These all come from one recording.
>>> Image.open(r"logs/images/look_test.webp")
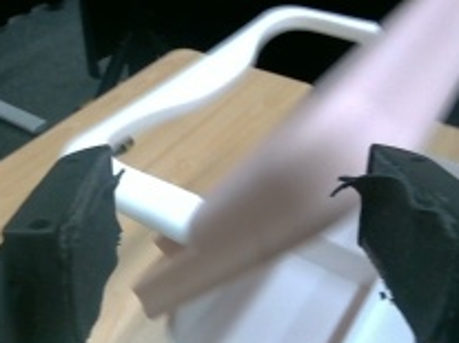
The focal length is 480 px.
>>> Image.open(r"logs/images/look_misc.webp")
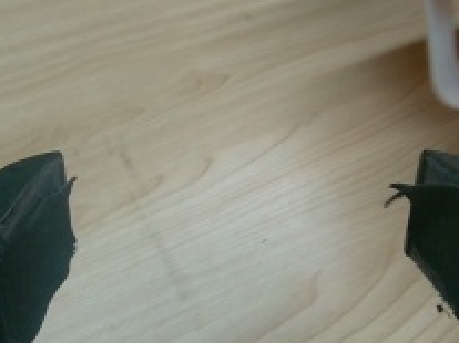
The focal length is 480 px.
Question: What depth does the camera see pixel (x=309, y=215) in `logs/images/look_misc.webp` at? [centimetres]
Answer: ~28.2 cm.

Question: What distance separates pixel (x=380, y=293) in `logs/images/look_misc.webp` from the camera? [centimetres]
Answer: ~25.6 cm.

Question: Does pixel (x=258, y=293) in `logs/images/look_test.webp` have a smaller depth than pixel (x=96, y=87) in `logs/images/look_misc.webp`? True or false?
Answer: True.

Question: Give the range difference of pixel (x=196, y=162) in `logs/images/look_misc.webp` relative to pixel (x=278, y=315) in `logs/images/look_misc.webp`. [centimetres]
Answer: ~5.6 cm.

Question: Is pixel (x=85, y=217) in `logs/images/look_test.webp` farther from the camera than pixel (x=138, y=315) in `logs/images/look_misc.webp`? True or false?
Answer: False.

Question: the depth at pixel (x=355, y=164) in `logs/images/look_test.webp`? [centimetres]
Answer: ~14.4 cm.

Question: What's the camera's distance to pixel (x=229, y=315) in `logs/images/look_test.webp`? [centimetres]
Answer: ~27.0 cm.

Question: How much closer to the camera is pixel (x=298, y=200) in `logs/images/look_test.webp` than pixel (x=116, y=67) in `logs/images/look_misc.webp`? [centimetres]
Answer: 20.2 cm.

